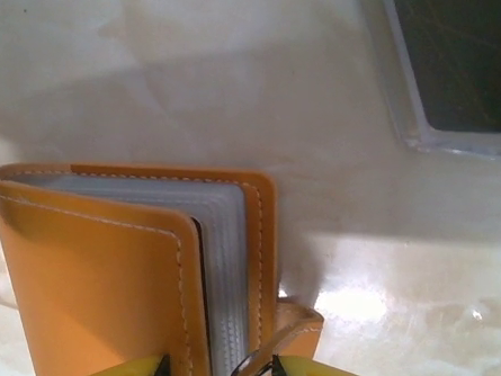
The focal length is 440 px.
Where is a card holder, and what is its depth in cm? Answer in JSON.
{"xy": [126, 271], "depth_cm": 9.0}
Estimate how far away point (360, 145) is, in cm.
10.8
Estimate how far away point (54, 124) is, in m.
0.124
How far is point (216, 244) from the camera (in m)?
0.093
